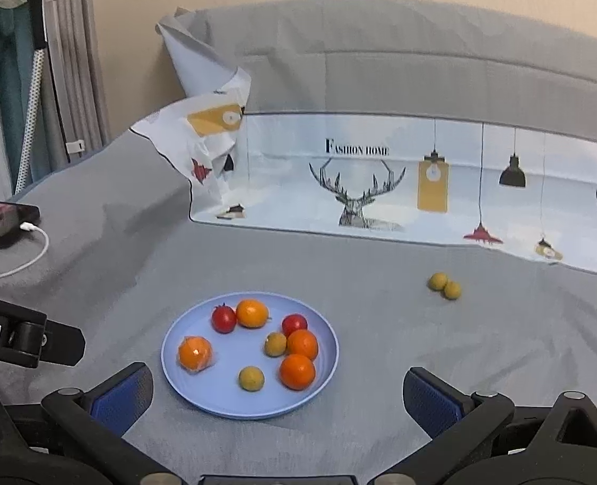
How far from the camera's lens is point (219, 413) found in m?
0.341

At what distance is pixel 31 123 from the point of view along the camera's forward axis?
0.708m

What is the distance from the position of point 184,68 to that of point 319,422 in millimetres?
716

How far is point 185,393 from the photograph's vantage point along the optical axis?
368 mm

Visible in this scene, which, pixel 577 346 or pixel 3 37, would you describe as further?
pixel 3 37

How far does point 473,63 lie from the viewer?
64.5 centimetres

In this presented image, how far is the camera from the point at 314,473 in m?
0.302

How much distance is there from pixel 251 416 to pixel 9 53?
1050 mm

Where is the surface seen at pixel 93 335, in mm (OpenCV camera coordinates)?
(-256, 112, 441)

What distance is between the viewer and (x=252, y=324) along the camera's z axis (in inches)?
18.01

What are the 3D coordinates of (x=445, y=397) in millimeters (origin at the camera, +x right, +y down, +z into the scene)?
(41, 42, 99)

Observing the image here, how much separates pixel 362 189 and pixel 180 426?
56.5cm

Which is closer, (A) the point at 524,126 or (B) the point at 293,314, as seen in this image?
(B) the point at 293,314

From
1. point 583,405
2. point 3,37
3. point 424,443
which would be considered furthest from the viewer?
point 3,37

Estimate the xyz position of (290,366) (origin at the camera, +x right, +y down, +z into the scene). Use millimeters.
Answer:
(-8, 123, 382)

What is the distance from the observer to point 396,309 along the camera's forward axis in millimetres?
506

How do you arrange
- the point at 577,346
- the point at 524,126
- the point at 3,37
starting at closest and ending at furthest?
the point at 577,346, the point at 524,126, the point at 3,37

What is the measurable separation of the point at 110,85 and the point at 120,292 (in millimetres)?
810

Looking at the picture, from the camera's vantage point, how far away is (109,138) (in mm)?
1092

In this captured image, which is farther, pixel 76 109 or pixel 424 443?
pixel 76 109

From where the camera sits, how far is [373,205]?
750 millimetres

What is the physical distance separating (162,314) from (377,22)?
63.7 centimetres

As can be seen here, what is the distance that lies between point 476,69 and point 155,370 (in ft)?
2.370
